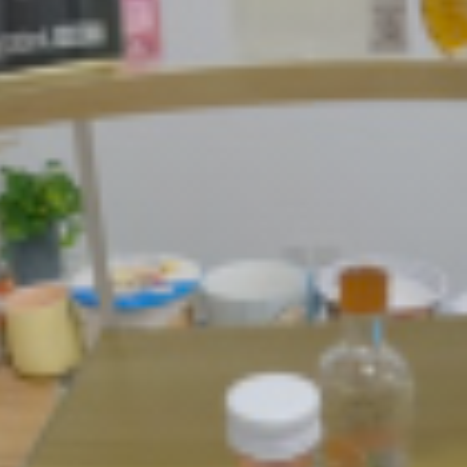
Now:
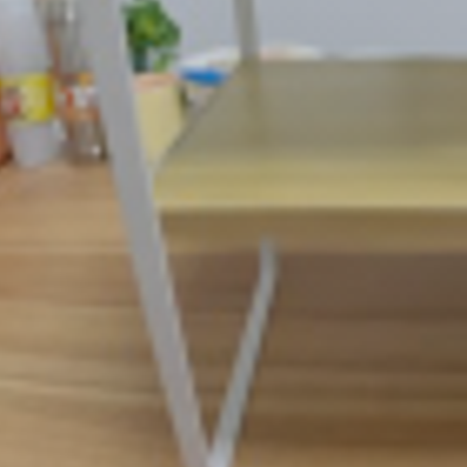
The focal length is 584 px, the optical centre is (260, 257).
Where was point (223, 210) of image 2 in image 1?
out of view
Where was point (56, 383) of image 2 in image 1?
out of view
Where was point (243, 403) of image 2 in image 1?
out of view
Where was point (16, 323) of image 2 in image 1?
out of view
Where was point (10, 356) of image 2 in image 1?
out of view
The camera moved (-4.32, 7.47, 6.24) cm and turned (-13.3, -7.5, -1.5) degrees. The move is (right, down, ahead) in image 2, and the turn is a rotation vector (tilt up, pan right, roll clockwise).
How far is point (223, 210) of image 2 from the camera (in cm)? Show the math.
In image 1: out of view, so can't triangulate
Depth by eye ≈ 17.6 cm
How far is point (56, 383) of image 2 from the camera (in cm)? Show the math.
In image 1: out of view, so can't triangulate
Depth by eye ≈ 34.5 cm
